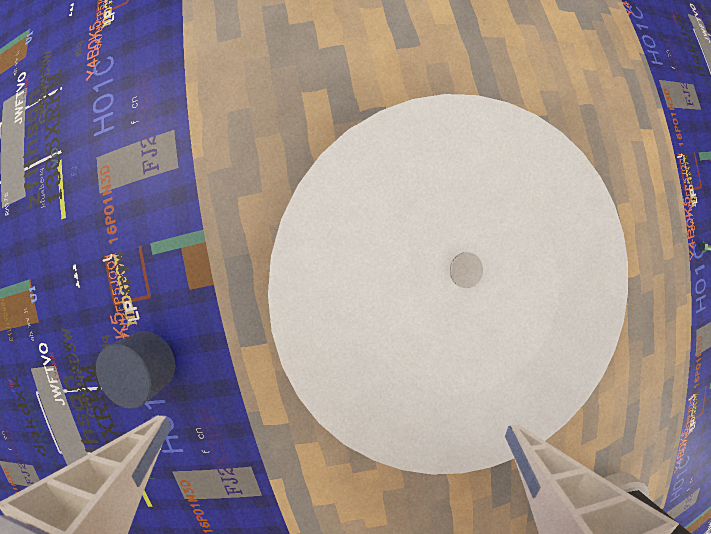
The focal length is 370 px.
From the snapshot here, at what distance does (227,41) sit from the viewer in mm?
181

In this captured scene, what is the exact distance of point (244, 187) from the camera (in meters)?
0.186

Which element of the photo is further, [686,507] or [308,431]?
[686,507]

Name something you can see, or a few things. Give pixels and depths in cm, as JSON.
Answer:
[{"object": "plate", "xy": [402, 307], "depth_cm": 19.0}, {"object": "cylinder", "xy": [135, 369], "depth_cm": 15.8}, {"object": "bolt", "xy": [705, 247], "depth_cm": 19.9}, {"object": "coin", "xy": [466, 270], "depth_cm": 18.9}]

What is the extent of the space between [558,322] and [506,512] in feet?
0.463

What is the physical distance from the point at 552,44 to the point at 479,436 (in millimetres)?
249

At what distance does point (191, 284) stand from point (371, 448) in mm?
130

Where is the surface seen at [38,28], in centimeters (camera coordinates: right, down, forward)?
(-24.8, -18.7, 17.1)

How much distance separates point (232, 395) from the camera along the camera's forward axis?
195 millimetres

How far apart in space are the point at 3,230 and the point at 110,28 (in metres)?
0.161

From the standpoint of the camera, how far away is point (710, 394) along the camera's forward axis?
0.712ft

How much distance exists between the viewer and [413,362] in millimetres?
192

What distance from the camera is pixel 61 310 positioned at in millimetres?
186

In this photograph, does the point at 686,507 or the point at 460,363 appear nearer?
the point at 460,363

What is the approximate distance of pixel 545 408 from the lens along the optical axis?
0.614 ft

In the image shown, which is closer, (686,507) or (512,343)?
(512,343)

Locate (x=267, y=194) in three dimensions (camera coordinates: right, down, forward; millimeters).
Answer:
(-46, -38, 187)

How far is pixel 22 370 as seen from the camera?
18.6cm
